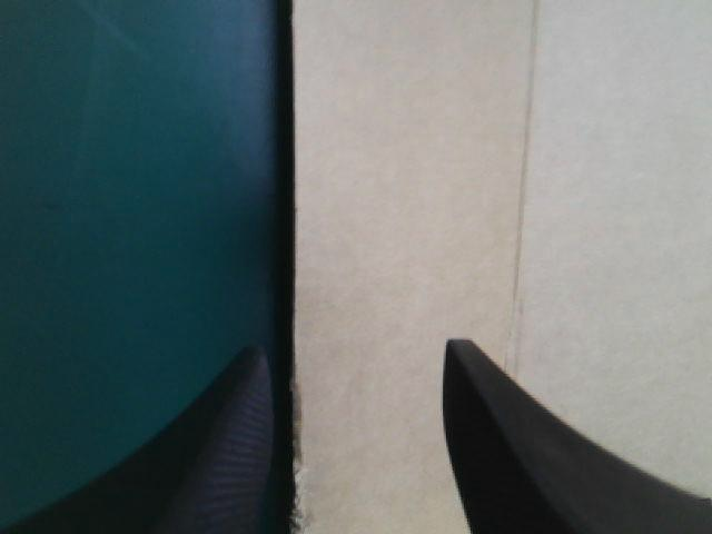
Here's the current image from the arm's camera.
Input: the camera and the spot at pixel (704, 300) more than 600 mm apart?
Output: no
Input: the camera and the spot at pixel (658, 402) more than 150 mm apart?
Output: yes
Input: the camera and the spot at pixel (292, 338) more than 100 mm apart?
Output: yes
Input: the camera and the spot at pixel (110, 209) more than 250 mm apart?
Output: no
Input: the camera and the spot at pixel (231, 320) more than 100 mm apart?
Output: yes
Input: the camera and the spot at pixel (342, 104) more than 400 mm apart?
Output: no
